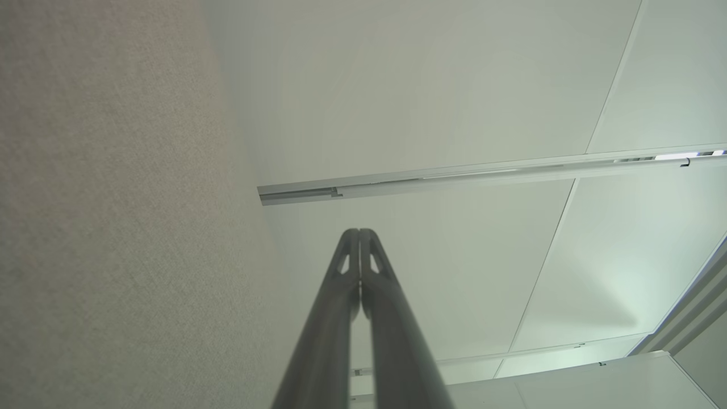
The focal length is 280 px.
Please tell me the depth of pixel (350,117) as seen from the camera. Answer in millimetres. 524 millimeters
Which one is closer to the lens, pixel (353,140) or pixel (147,335), in this image? pixel (147,335)
what's the gap in depth from pixel (128,37) to pixel (501,80)
Answer in millimetres. 307 millimeters
